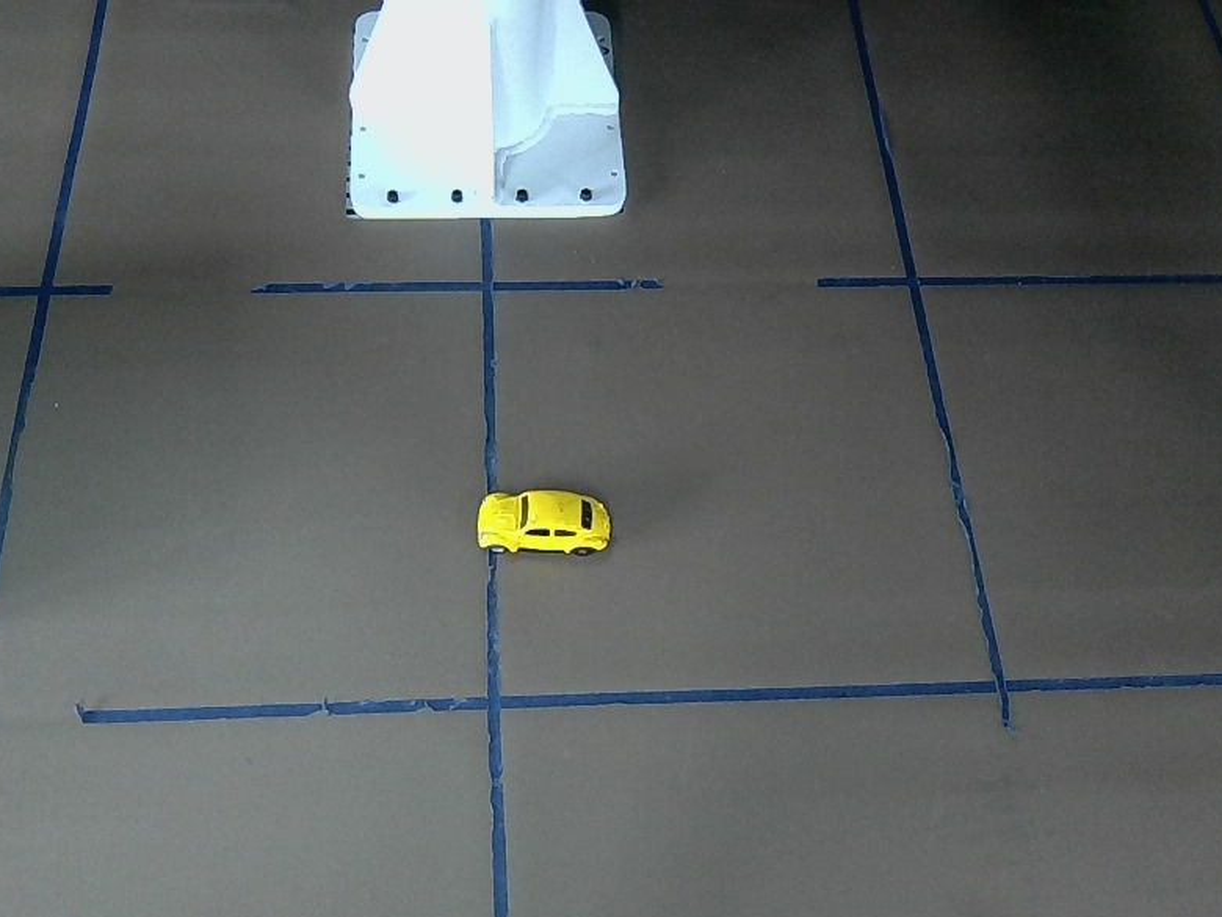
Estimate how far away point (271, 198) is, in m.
1.021
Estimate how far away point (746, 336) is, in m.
0.981
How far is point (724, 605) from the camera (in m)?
0.878
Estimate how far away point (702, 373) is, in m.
0.967
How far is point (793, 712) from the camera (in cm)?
84.0
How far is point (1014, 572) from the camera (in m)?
0.896
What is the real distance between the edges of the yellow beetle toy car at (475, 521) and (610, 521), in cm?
10.9
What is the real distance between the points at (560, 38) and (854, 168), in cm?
31.5
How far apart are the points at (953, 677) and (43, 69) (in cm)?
103.5
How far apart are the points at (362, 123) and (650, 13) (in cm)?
33.6
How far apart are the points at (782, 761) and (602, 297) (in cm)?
45.5
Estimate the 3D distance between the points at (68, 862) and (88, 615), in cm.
19.0
